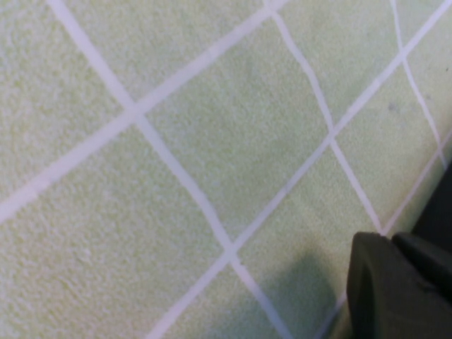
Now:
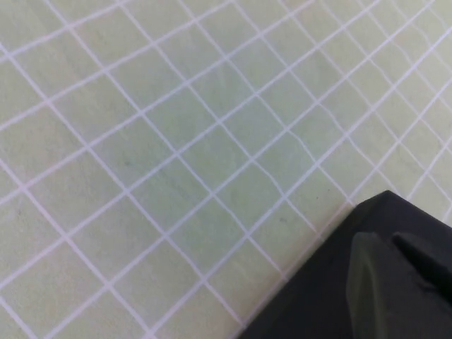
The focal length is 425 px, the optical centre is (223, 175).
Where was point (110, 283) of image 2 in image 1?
out of view
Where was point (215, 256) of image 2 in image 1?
[259, 187]
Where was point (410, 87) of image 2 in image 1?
out of view
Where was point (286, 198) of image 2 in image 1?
[404, 59]
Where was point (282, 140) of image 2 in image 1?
out of view
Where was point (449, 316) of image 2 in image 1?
on the gripper
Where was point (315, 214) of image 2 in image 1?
[441, 104]
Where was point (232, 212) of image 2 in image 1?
[306, 73]
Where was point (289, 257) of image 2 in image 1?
[394, 195]
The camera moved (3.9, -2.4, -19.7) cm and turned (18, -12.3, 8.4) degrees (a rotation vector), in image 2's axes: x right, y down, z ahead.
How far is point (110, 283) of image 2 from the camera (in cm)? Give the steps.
Same point in image 1: out of view, so can't triangulate
Estimated depth ≈ 26.1 cm
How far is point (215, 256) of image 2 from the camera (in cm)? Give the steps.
Same point in image 1: (259, 187)
Lens distortion: small
Without the rotation = (259, 187) rotated by (-18, 12.3, -8.4) degrees = (372, 317)
Shift in x = 372 - 215 = 157 px
Pixels from centre = 372 - 223 = 149 px
Depth = (focal length * move right - pixels from centre * move ahead) / shift = (425 * 3.9 - 149 * (-19.7)) / 157 = (1657.5 - (-2935.3)) / 157 = 4592.8 / 157 = 29.3 cm
